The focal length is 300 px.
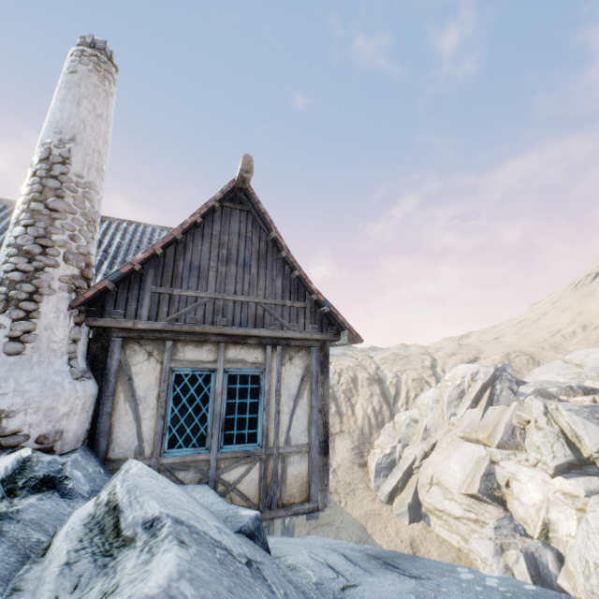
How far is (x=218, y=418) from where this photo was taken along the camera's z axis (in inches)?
197

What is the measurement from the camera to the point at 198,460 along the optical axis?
479cm

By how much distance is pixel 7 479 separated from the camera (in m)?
2.52

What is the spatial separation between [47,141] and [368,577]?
732 cm

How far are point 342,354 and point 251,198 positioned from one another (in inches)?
2265

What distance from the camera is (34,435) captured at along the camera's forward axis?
3549 millimetres

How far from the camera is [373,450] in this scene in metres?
29.4

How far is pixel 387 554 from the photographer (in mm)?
4062

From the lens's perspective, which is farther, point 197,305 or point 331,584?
point 197,305

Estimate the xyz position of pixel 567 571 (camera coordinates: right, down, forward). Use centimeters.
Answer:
(1366, 1385, 1526)

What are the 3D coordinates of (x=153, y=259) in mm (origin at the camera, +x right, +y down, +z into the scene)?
(-2428, -664, 4996)

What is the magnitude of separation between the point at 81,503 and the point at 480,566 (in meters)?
23.4

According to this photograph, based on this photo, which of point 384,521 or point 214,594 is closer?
point 214,594

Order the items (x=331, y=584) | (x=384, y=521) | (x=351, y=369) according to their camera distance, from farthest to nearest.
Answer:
1. (x=351, y=369)
2. (x=384, y=521)
3. (x=331, y=584)

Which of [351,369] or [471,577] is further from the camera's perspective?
[351,369]

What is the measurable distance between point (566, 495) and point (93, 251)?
87.2 ft

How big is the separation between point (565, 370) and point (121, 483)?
4018cm

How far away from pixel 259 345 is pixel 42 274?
334 cm

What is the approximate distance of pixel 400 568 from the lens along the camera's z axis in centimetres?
374

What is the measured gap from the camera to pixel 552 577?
50.5 ft

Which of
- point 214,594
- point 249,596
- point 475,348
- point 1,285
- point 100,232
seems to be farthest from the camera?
point 475,348

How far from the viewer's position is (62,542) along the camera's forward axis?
1900 mm

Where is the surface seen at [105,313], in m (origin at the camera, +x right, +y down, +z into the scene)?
(-2.99, 0.21, 4.61)
